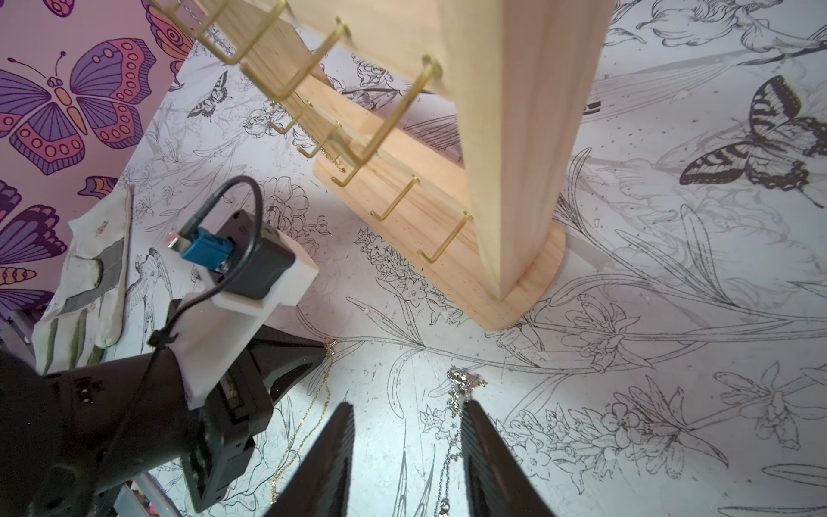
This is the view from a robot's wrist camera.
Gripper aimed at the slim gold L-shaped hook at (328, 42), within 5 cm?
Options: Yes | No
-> No
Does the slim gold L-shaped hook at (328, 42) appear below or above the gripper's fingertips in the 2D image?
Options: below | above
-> above
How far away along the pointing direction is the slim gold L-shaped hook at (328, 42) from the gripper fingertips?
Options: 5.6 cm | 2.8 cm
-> 5.6 cm
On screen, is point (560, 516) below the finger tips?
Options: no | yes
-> yes
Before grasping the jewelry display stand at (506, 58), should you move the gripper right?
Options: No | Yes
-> Yes
